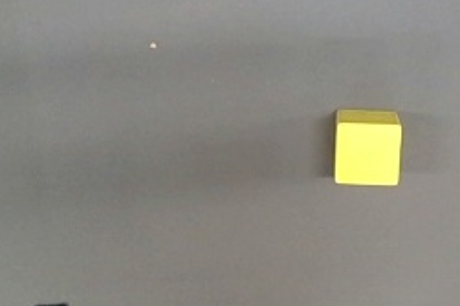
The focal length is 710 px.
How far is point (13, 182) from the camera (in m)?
0.601
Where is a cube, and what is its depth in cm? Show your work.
Position in the image: (365, 147)
Endpoints: (367, 110), (367, 185)
Apparent size = 185 - 110 = 75 px
Physical size ≈ 5.8 cm
Distance = focal length × physical size / apparent size = 710 × 5.8 / 75 = 54.9 cm
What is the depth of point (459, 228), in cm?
60.2
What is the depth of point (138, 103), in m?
0.588
